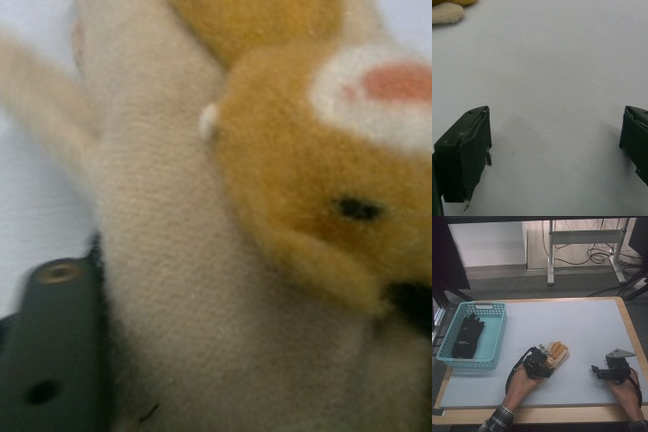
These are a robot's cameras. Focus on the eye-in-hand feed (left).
(1) Depth to the cream fabric at (220, 315), please.
Options: 7.3 cm | 4.4 cm
Solution: 7.3 cm
(2) Seen from the camera, which is farther off, pixel (79, 245) or pixel (312, 359)?
Options: pixel (79, 245) | pixel (312, 359)
Solution: pixel (79, 245)
(3) Quick one: depth of pixel (425, 54)?
Options: 12.4 cm | 7.2 cm
Solution: 12.4 cm
(4) How much distance separates the camera from pixel (81, 207)?
Options: 11.6 cm | 19.7 cm
Solution: 11.6 cm
(5) If you stretched a string from the cream fabric at (220, 315) straight to pixel (175, 299), how long would it be (centimetres)?
Solution: 0.9 cm
(6) distance camera pixel (175, 299)
Options: 7.4 cm | 16.3 cm | 3.4 cm
Solution: 7.4 cm
